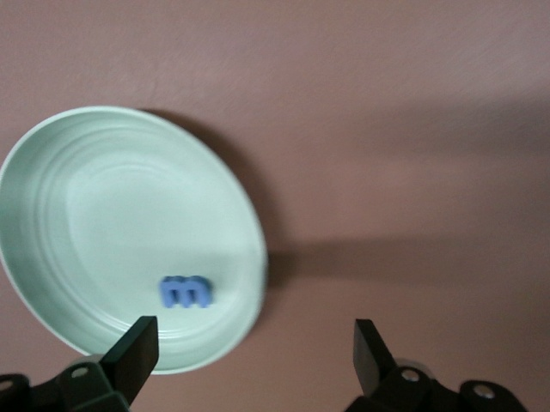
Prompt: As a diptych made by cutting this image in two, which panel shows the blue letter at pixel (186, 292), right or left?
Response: left

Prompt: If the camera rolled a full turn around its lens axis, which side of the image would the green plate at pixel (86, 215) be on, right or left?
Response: left

